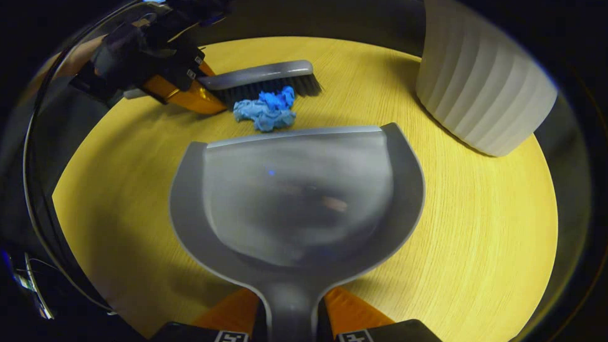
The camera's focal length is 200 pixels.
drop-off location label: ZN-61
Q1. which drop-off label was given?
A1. ZN-61

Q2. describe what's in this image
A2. A wrist view of a gripper holding a gray dustpan over a round yellow wood-grain table, with another gripper holding a gray brush next to crumpled blue material and a ribbed white container at the right.

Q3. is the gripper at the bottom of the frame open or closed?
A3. It's closed around a gray handle.

Q4. Report the depth value at the dustpan at x=296, y=203. Answer in a sentence.
A4. The dustpan at x=296, y=203 lies at roughly 16.0 centimetres from the camera.

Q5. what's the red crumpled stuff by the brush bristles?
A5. It's blue, not red.

